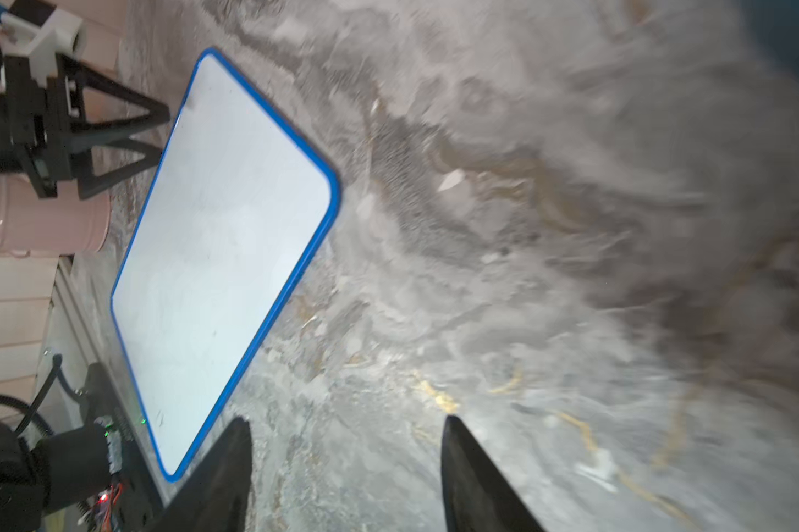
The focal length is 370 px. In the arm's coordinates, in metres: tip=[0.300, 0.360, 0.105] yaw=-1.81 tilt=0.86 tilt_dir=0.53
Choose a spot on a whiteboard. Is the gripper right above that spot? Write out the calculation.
Whiteboard: pixel (242, 203)
Going straight down, the gripper lands at: (350, 437)
Gap right in the image ≈ -0.177 m
Gap up in the image ≈ 0.089 m
Image right, in the arm's axes = (cos(yaw), sin(yaw)) = (cos(-1.81), sin(-1.81)) = (-0.237, -0.972)
Image up, in the arm's axes = (-sin(yaw), cos(yaw)) = (0.972, -0.237)
Move = gap right × image right + gap up × image up = -0.177 × (-0.237, -0.972) + 0.089 × (0.972, -0.237) = (0.128, 0.151) m
Goal = tip + move = (0.300, 0.360) + (0.128, 0.151) = (0.428, 0.511) m
Length of the move = √(0.128² + 0.151²) = 0.198 m
Lined up (within 0.02 m)? 0.198 ≥ 0.02, so no
